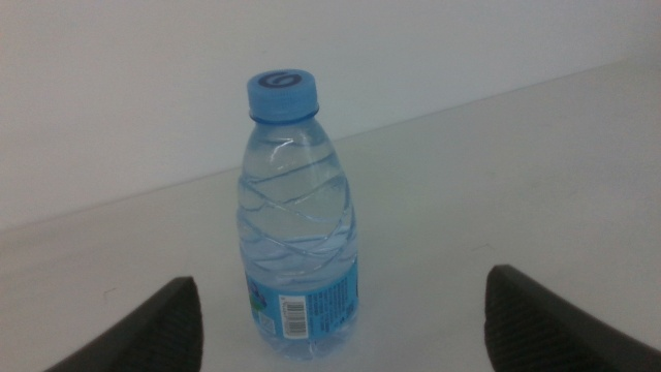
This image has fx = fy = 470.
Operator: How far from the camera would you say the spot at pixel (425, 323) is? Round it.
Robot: 12 inches
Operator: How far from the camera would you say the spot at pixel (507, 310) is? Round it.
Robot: 4 inches
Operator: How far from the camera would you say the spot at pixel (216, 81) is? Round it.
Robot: 17 inches
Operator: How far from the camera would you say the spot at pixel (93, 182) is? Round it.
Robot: 17 inches
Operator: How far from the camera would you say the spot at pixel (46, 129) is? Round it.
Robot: 15 inches
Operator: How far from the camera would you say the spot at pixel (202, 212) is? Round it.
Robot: 17 inches
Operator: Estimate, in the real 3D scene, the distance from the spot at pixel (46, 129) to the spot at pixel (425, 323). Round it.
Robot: 13 inches
